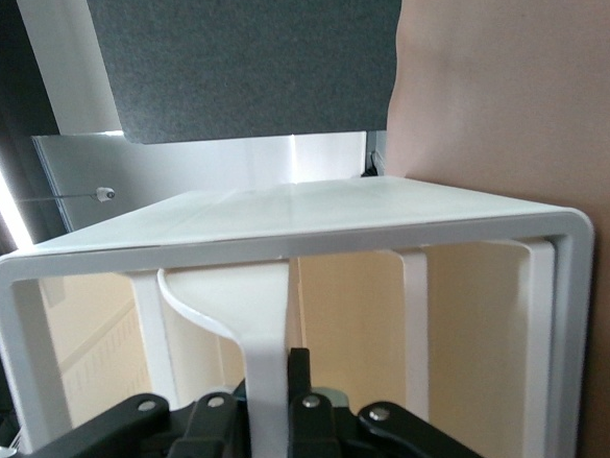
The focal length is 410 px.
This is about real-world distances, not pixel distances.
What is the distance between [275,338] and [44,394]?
0.510 ft

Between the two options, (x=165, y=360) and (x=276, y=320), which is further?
(x=165, y=360)

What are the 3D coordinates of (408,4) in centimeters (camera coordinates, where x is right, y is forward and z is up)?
(12.4, 48.3, 26.9)

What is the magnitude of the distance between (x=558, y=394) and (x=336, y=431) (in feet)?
0.561

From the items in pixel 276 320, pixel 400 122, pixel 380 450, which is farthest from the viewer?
pixel 400 122

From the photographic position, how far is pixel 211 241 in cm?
18.9

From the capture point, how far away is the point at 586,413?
21.3cm

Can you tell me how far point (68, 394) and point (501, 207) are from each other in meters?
0.256

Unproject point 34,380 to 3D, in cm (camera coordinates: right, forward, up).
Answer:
(-13.3, 19.9, -7.5)

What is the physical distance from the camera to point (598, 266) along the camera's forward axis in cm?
20.0

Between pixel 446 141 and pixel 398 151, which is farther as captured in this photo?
pixel 398 151

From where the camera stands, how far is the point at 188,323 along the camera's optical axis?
0.211m

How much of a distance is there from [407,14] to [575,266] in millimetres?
405

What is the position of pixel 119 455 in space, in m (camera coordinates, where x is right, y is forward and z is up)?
(-0.045, 0.096, -0.054)

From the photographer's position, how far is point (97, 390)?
0.254 meters

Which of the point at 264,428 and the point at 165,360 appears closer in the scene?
the point at 264,428

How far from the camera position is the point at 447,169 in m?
0.390

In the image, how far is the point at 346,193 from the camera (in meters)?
0.349

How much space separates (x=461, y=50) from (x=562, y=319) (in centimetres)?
24.4

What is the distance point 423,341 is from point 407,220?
0.212 feet

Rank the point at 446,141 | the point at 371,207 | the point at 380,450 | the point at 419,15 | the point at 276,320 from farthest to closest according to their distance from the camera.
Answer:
1. the point at 419,15
2. the point at 446,141
3. the point at 371,207
4. the point at 276,320
5. the point at 380,450

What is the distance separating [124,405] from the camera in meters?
0.114

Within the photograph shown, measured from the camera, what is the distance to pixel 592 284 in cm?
20.4
